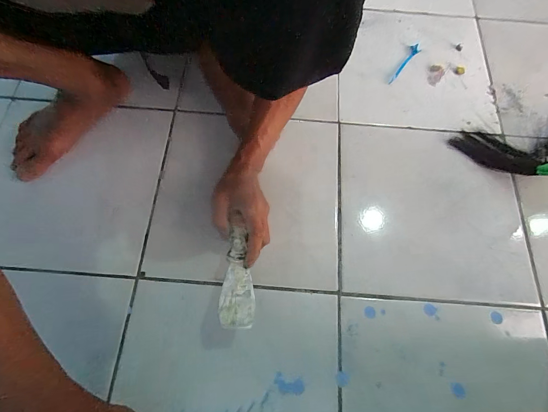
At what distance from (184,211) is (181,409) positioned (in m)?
0.276

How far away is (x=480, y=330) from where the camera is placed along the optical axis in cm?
42.8

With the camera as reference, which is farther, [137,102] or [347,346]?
[137,102]

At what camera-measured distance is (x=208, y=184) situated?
504 millimetres

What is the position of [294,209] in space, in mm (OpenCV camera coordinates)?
(34, 5, 482)

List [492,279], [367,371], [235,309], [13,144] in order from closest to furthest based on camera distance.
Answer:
1. [235,309]
2. [367,371]
3. [492,279]
4. [13,144]

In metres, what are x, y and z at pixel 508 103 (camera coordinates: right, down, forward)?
(0.452, -0.198, 0.571)

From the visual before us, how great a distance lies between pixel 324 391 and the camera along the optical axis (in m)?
0.399

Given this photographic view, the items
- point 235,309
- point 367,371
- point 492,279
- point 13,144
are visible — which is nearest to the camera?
point 235,309

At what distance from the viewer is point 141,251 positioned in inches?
18.12

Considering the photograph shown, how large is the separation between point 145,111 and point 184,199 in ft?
0.614

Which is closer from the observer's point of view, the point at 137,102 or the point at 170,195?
the point at 170,195

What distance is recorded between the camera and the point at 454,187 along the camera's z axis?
0.496 metres

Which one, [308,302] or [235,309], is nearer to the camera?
[235,309]

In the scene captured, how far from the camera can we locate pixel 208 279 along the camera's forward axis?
1.469ft

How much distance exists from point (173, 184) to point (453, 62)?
599 mm

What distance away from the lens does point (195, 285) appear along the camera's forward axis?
446mm

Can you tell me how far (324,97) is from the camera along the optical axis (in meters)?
0.574

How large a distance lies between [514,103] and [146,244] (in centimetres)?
71.7

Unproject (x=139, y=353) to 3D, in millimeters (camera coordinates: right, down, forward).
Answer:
(-185, 203, 410)

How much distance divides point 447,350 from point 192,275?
382 mm

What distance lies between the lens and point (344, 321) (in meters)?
0.431

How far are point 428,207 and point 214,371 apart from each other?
41.1 centimetres
